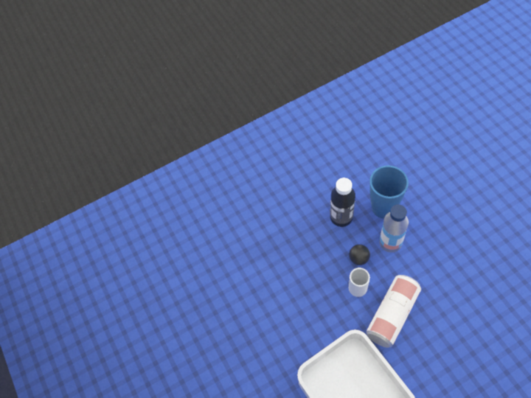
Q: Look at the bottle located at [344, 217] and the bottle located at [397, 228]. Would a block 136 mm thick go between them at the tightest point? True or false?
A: False.
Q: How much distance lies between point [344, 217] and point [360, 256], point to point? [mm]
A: 90 mm.
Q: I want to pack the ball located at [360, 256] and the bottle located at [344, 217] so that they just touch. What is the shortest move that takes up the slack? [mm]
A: 57 mm.
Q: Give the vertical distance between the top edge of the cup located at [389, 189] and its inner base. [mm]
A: 103 mm.
